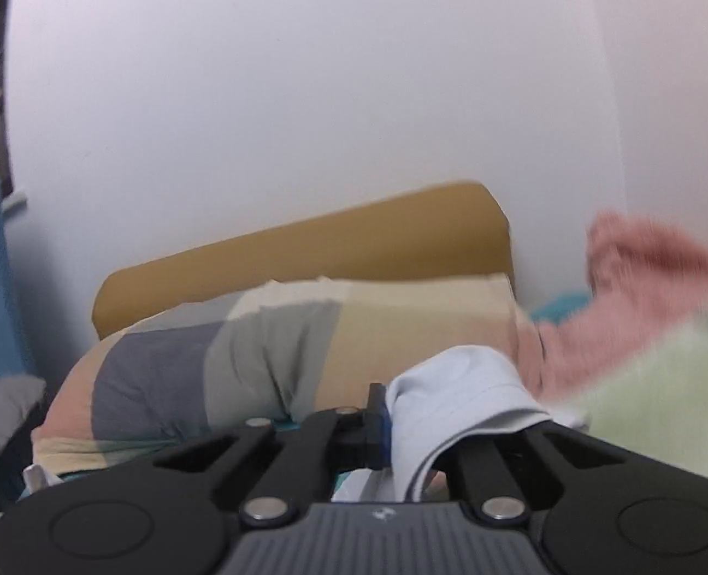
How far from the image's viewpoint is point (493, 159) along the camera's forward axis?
0.79m

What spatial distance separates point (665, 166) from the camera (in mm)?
615

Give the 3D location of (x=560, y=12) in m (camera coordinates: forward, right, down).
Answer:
(0.664, 0.448, -0.627)

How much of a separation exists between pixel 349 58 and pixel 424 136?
23.2 centimetres

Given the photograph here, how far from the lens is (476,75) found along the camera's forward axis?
28.97 inches

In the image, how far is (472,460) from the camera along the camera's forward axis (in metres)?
0.07

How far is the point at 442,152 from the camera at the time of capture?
31.22 inches

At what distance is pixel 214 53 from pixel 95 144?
0.39 m

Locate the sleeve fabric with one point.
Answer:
(450, 404)

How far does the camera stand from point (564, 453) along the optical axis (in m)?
0.07

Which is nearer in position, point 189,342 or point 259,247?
point 189,342

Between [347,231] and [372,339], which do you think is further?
[347,231]

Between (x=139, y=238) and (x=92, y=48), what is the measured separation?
1.841 ft

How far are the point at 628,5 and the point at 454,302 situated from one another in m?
0.76

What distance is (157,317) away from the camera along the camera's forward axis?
55.3 centimetres

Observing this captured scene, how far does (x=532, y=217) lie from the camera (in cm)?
81.6

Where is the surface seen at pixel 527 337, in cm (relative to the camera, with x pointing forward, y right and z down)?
(39.9, 18.4, 5.3)

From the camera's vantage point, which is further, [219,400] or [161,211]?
[161,211]
